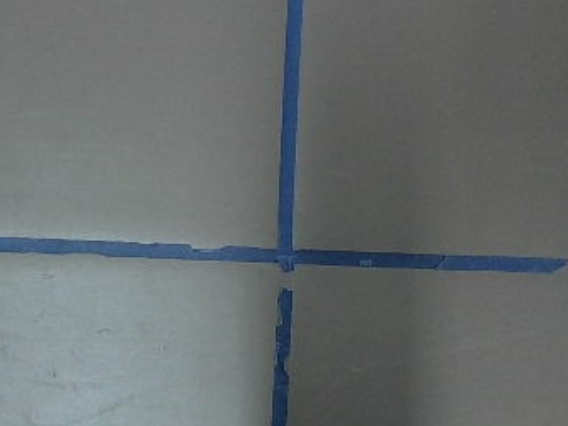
Operator: Find the real distance, not the image one, between point <166, 45> and point <4, 91>.
Robot: around 0.111 m
Operator: What's the z-distance of point <4, 91> from the camera?
Robot: around 0.502 m
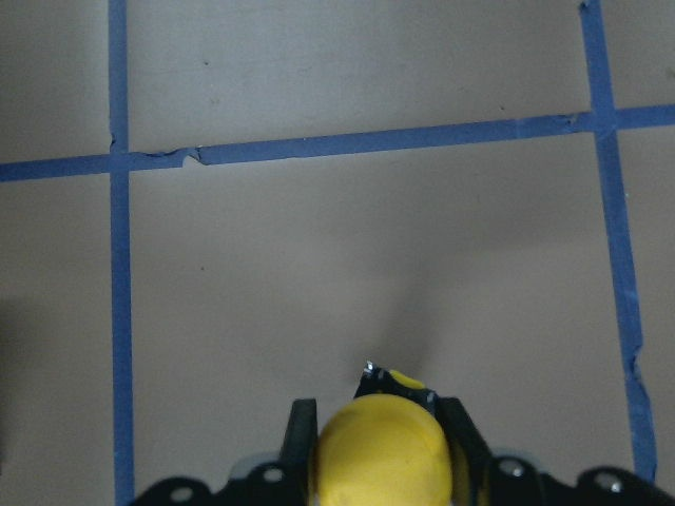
Operator: Find the real distance, not the image one, between point <470, 256> and point <42, 178>.
Robot: around 0.225 m
Operator: What's the z-distance of point <470, 256> from the camera?
Robot: around 0.231 m
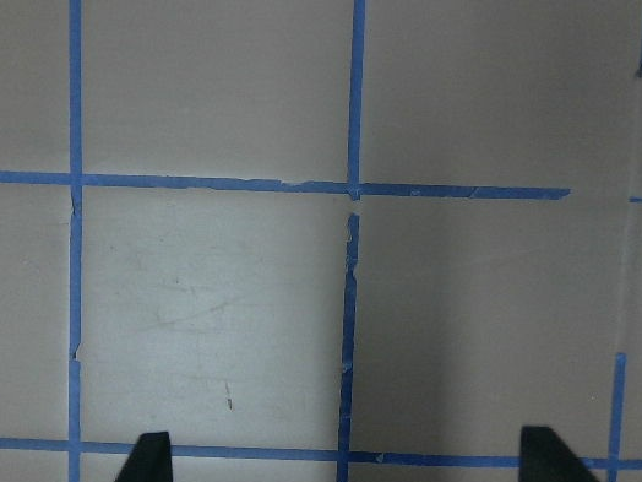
Operator: Find the real distance, not the image one, between point <460, 478> and point <159, 178>.
Robot: around 0.379 m
Operator: What's the z-distance of point <460, 478> from the camera?
Robot: around 0.520 m
